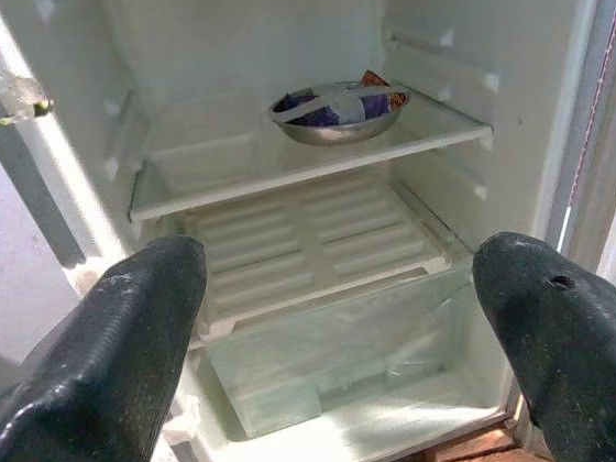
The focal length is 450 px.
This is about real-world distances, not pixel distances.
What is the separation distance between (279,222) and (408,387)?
318 mm

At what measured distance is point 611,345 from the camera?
6.1 cm

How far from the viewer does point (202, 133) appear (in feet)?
1.52

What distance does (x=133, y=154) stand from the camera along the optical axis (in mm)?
476

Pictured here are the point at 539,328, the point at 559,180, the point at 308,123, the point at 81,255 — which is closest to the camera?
the point at 539,328

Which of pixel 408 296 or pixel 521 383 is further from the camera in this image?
pixel 408 296

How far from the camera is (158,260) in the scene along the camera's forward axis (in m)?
0.08

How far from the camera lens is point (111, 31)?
1.742 ft

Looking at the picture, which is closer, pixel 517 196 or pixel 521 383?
pixel 521 383

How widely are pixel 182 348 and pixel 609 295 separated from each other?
3.03 inches

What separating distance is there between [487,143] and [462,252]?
6.00 inches

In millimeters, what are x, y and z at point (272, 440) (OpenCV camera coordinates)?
(-52, 301, 639)

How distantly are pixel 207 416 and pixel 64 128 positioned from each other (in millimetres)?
362

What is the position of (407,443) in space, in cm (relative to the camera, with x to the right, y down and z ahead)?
(13.8, 29.7, 61.5)

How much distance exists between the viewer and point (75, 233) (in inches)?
12.71

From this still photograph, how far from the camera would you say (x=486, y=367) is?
0.63m

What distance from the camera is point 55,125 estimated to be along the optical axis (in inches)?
11.55

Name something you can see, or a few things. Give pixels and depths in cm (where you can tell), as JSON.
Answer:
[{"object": "metal bowl", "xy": [339, 109], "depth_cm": 49.4}, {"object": "clear crisper drawer", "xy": [337, 348]}]
